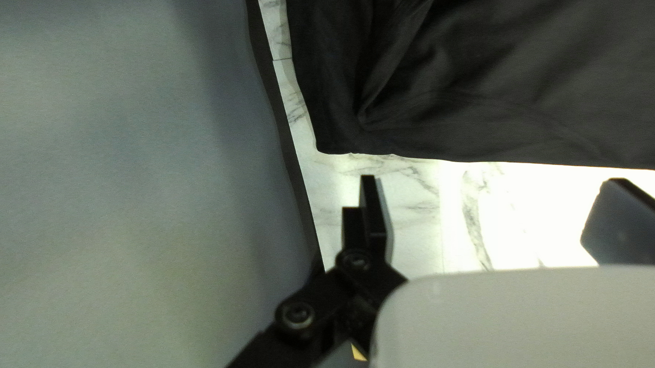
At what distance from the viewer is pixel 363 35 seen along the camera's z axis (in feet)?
1.056

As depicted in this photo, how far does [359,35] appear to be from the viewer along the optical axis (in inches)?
12.72

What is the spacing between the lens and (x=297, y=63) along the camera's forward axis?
353mm

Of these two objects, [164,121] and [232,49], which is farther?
[232,49]

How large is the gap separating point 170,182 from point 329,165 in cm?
17.2

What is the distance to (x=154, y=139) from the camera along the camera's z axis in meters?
0.290

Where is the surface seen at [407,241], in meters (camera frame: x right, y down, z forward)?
(0.091, 0.057, 0.428)

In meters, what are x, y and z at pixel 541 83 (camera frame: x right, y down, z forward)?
(0.169, -0.087, 0.293)

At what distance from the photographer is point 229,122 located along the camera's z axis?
36.3 cm

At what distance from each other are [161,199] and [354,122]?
0.616 feet

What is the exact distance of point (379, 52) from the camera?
324mm

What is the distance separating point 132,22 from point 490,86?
0.284 metres

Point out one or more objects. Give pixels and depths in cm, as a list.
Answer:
- t-shirt (505,89): 30.5 cm

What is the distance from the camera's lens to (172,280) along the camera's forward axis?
12.22 inches

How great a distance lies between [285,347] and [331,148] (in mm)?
312

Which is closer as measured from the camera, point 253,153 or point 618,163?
point 618,163

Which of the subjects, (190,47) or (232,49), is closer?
(190,47)

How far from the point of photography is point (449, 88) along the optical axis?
31.9cm
